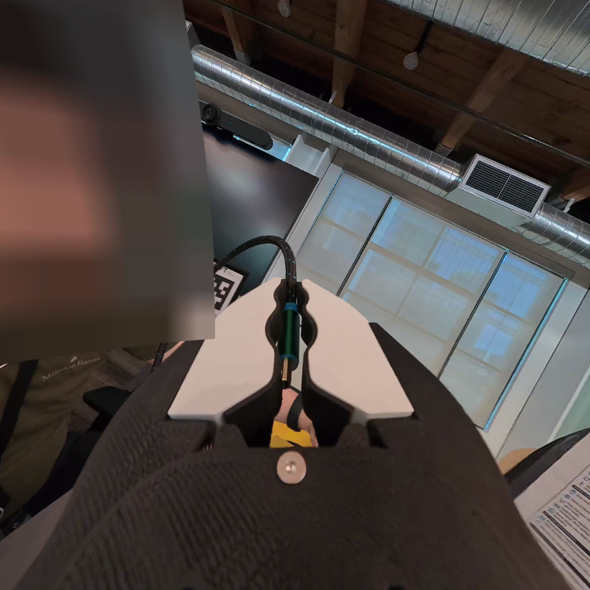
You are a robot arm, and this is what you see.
Estimate the camera's range to the printed sheet seen at (562, 530). A rough figure will do.
=> Around 0.3 metres.
I'm wondering how far the printed sheet seen at (562, 530) is from the silver air duct seen at (319, 124). A rough figure will do.
=> Around 3.0 metres.
camera to the white vent seen at (504, 183) distance pls
A rough figure will do.
=> Around 2.2 metres.
In this image, which is closer: the dark wall screen seen at (249, 204) or the silver air duct seen at (319, 124)?
=> The dark wall screen.
